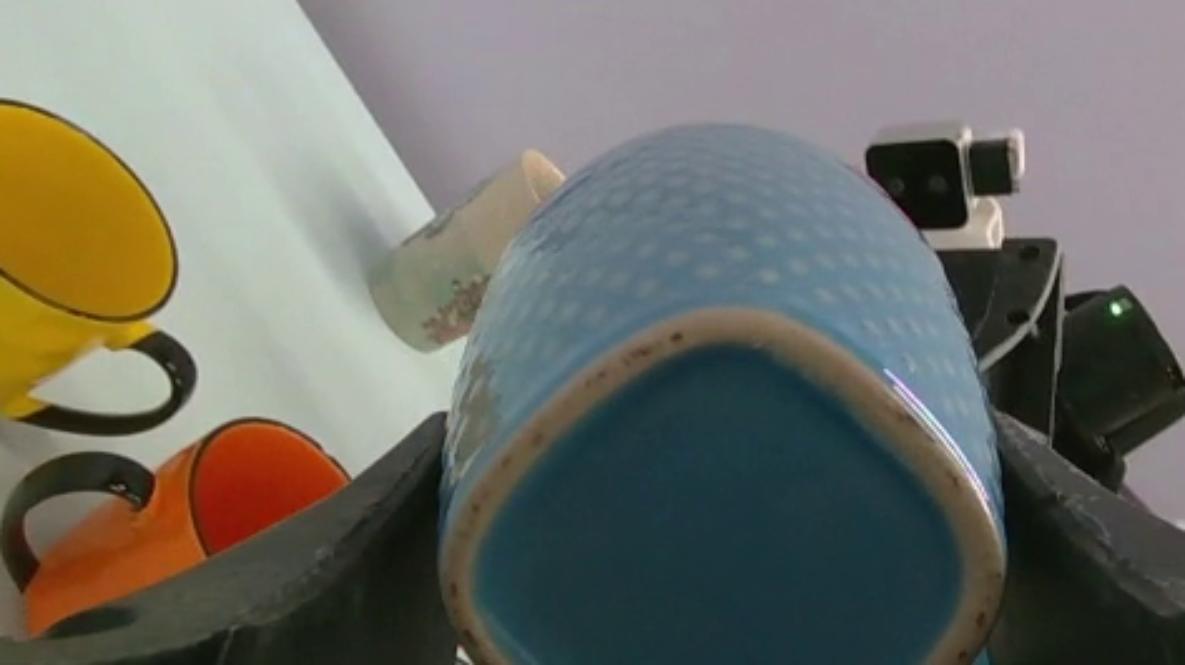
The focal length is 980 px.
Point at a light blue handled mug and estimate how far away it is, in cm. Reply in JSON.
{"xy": [724, 553], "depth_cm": 9.5}
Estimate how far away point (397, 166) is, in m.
0.82
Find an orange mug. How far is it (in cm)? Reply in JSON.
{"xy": [249, 473], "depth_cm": 38.1}
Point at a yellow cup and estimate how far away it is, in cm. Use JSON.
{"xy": [48, 239], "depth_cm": 37.1}
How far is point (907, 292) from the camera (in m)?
0.11
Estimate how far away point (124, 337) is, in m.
0.35
